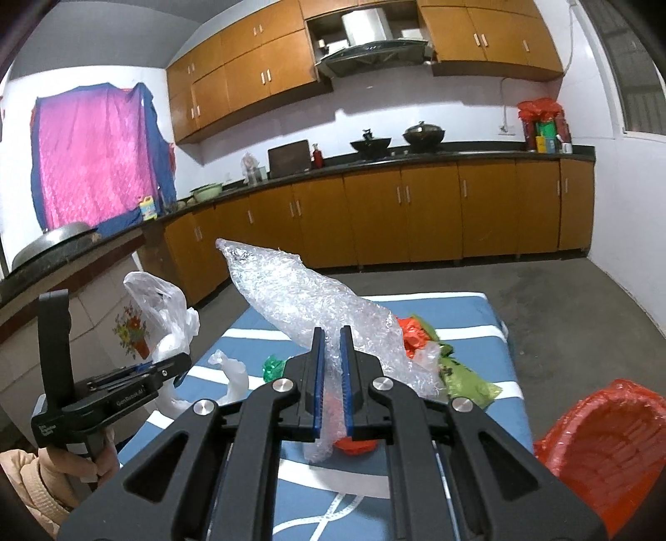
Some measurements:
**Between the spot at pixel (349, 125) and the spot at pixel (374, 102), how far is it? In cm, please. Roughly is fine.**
30 centimeters

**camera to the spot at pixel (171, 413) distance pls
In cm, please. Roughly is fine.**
18 centimeters

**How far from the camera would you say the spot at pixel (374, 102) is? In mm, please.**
1785 millimeters

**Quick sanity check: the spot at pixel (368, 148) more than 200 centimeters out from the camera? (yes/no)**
No

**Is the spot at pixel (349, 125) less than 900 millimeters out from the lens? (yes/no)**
No

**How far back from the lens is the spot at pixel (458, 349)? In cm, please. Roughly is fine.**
35 centimeters

